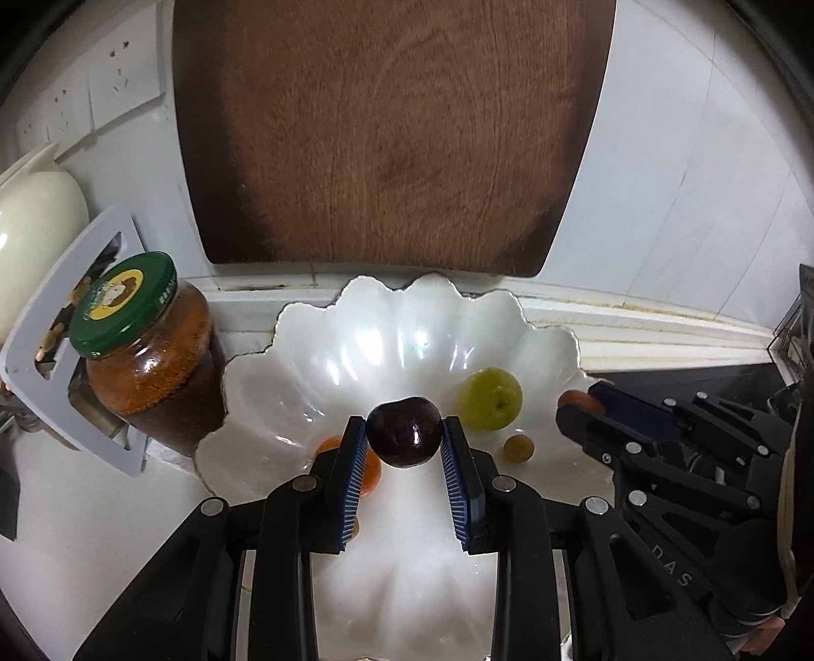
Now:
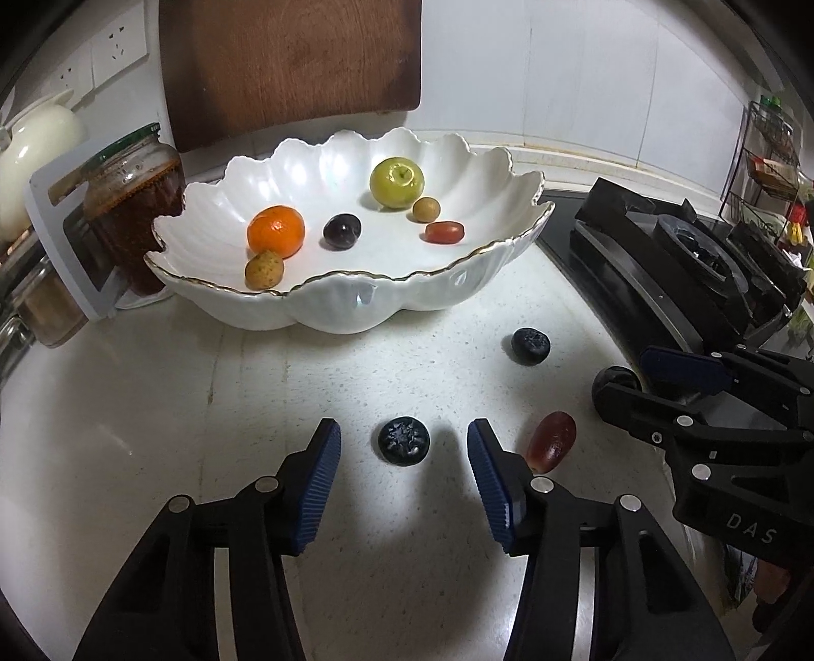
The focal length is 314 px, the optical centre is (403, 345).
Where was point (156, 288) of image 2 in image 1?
hidden
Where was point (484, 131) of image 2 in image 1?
[590, 290]
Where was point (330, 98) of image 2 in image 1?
[429, 245]
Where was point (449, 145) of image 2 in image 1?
[556, 343]
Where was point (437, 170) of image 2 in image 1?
[534, 369]
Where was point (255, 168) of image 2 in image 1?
[315, 324]
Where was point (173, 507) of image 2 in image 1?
on the gripper
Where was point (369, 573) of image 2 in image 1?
out of view
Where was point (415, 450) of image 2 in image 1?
out of view
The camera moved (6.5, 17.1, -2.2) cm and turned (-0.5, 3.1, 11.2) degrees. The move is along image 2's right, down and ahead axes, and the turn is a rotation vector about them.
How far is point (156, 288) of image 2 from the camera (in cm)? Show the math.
Same point in image 1: hidden, so can't triangulate
Depth: about 21.3 cm
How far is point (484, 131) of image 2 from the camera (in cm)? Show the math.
Same point in image 1: (590, 290)
Lens distortion: too large to triangulate
Depth: about 31.7 cm
